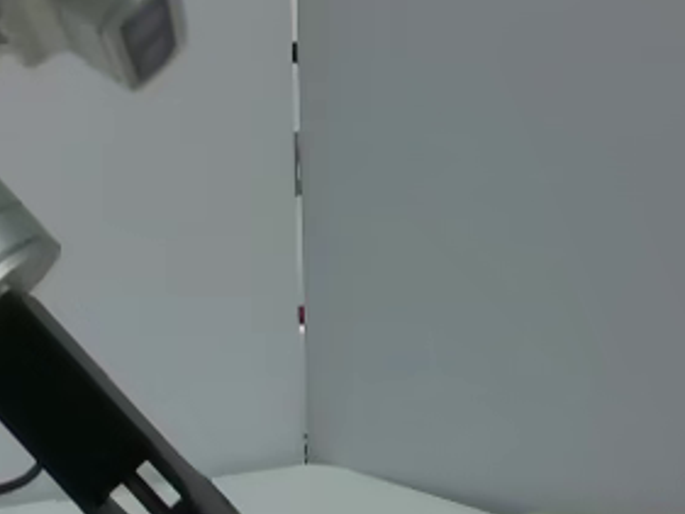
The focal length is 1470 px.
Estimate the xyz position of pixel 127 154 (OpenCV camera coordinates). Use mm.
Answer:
(-135, -65, 927)

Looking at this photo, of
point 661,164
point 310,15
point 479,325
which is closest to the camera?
point 661,164

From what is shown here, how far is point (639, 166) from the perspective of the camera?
758 mm

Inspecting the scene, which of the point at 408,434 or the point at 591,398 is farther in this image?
the point at 408,434

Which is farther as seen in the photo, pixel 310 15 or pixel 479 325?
pixel 310 15

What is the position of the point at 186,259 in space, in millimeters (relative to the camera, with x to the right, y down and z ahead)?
(-101, 1, 954)

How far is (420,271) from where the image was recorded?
0.900m

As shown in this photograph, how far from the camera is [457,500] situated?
2.902 ft

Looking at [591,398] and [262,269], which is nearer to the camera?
[591,398]

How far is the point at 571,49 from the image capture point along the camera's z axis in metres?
0.793

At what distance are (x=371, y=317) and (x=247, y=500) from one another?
5.64 inches

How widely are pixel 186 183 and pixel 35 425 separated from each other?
0.596 meters

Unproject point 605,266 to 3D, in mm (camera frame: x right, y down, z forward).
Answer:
(137, 5, 780)

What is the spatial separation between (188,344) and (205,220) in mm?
82

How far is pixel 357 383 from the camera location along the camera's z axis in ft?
3.148

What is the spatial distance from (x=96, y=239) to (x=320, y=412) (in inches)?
7.76

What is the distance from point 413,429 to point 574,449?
137 millimetres

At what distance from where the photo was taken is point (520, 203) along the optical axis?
0.829m

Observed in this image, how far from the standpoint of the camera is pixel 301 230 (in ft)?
3.267

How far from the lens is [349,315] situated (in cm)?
96.0

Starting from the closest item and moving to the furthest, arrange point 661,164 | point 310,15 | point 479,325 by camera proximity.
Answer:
point 661,164, point 479,325, point 310,15

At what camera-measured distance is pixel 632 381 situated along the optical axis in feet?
2.526

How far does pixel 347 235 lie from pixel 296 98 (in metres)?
0.102
